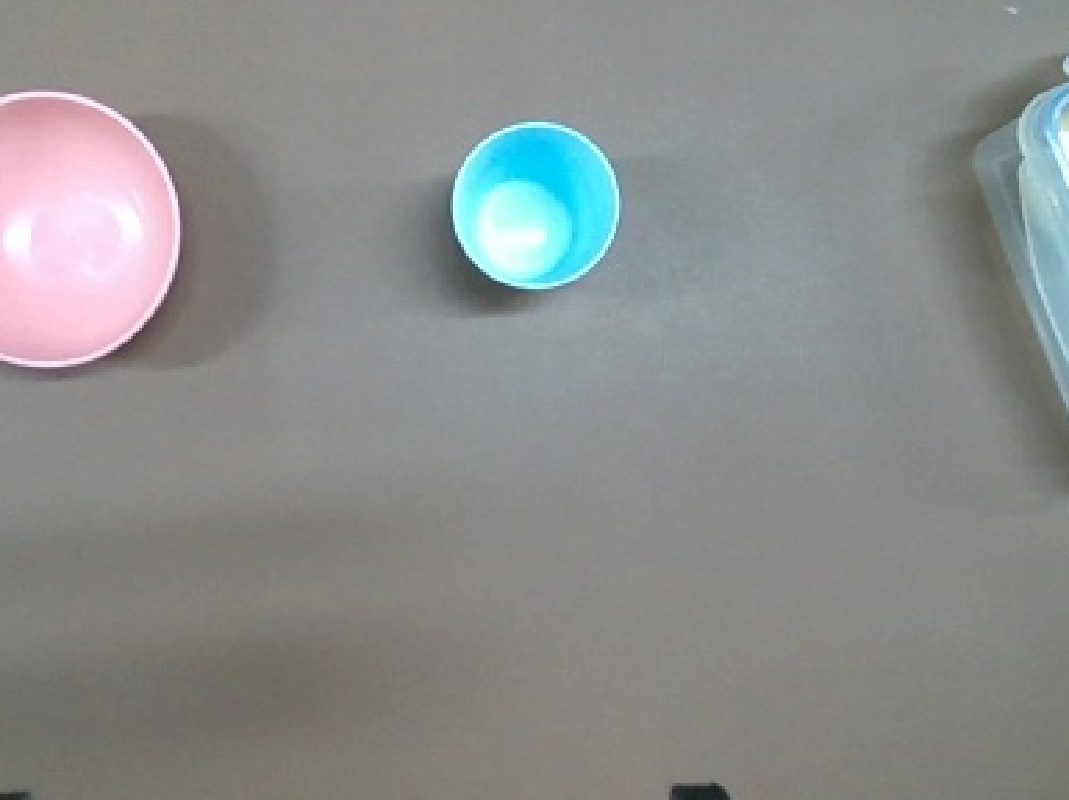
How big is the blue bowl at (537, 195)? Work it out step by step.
Physical size: about 8.3 cm
Opposite edges: (537, 123), (537, 290)
Size in pixels = 290 - 123 = 167 px
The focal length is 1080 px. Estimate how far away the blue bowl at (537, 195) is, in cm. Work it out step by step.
Distance = focal length * physical size / size in pixels = 1080 * 8.3 / 167 = 53.7 cm
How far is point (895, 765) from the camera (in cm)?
58.1
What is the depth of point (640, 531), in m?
0.58
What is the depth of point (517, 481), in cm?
57.7
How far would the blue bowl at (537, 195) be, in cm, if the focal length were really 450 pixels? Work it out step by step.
Distance = focal length * physical size / size in pixels = 450 * 8.3 / 167 = 22.4 cm
